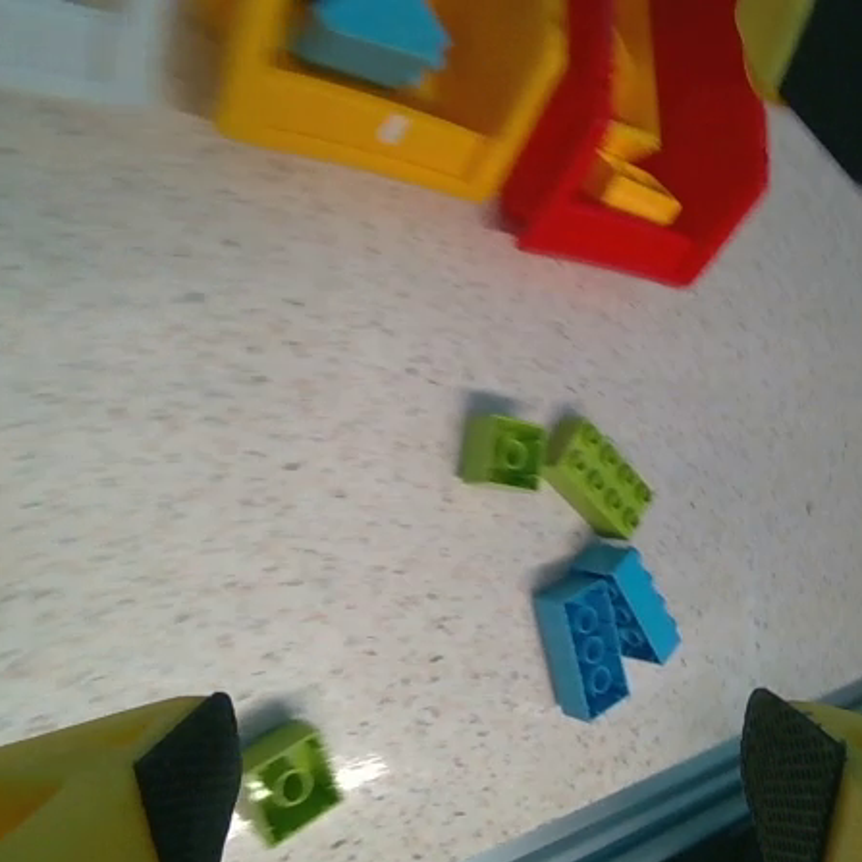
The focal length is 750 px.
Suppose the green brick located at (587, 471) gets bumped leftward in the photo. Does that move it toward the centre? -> yes
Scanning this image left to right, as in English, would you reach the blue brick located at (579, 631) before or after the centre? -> after
